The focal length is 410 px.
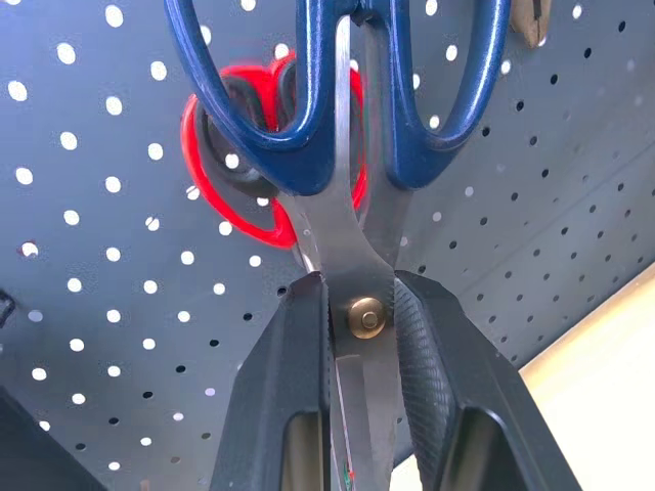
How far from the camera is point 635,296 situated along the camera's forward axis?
0.275 m

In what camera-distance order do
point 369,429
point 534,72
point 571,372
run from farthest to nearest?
point 571,372, point 534,72, point 369,429

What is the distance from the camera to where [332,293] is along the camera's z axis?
0.094 m

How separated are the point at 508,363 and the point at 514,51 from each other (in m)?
0.185

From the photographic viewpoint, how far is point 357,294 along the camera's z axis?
9.6 cm

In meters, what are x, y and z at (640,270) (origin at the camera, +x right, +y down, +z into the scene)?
(0.237, 0.017, 0.299)

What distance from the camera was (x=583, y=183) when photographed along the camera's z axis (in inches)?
9.64

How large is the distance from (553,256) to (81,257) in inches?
10.68

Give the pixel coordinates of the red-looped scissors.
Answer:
[220,178]

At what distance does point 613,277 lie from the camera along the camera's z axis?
0.296 meters

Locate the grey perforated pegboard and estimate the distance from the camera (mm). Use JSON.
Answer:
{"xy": [92, 256], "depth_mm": 167}

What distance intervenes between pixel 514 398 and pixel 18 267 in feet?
0.598

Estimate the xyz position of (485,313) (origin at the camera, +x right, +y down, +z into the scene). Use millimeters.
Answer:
(107, 44, 270)

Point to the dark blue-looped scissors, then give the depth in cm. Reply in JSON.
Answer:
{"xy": [344, 114], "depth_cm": 8.0}

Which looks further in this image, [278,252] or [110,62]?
[278,252]

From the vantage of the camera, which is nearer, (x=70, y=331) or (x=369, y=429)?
(x=369, y=429)

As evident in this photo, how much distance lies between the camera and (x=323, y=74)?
7.4 cm

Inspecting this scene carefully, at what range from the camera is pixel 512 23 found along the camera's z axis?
19.0cm

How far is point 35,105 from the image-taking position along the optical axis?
141mm

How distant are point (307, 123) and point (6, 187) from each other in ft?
0.447
